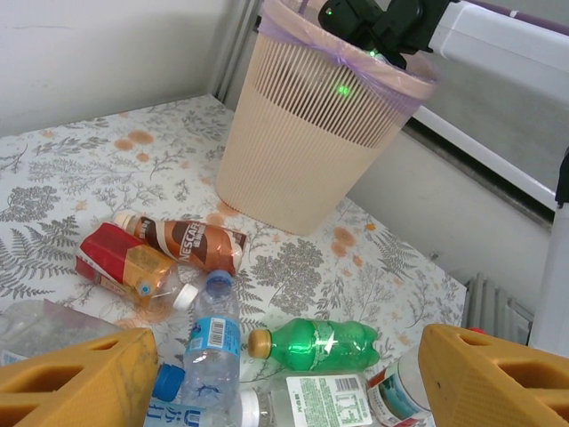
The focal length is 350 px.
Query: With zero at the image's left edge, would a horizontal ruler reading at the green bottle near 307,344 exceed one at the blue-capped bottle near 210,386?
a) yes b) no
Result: a
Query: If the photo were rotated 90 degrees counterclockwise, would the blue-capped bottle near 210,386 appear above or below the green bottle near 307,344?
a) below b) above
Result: a
